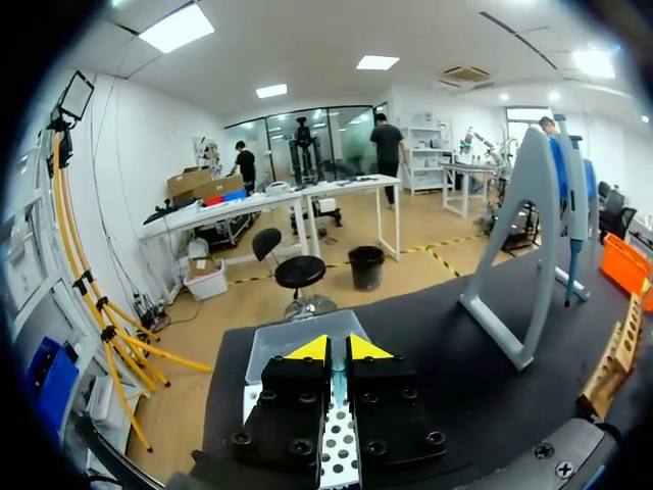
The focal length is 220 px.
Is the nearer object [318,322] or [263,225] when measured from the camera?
[318,322]

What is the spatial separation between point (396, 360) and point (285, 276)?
123.3cm

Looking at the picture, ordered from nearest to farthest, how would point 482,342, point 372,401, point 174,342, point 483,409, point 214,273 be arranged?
point 372,401 < point 483,409 < point 482,342 < point 174,342 < point 214,273

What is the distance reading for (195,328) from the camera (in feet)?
4.502

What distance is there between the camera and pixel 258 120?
176.80 inches

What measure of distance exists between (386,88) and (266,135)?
123.57 inches

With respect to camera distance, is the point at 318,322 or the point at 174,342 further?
the point at 174,342

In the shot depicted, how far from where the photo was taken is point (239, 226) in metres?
2.971

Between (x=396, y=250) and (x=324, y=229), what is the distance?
125.7cm

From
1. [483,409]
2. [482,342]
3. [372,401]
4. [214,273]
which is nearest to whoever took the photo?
[372,401]

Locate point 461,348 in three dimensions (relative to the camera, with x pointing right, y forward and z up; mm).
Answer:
(165, 235, -123)

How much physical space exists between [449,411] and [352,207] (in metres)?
3.751

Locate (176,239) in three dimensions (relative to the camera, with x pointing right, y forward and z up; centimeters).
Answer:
(-208.5, 222.8, 21.4)

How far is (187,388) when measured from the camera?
0.899 m

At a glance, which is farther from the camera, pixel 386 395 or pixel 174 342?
pixel 174 342

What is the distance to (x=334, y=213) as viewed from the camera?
302.6cm

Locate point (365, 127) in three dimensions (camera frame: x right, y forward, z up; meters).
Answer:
(0.753, 5.038, 3.445)

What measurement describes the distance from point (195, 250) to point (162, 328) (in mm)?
990

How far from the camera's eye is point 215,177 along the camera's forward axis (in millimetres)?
3734

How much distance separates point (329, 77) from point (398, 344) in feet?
14.995

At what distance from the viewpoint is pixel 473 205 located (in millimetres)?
3265

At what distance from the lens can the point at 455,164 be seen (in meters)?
2.854

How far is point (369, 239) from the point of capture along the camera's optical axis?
247.2cm
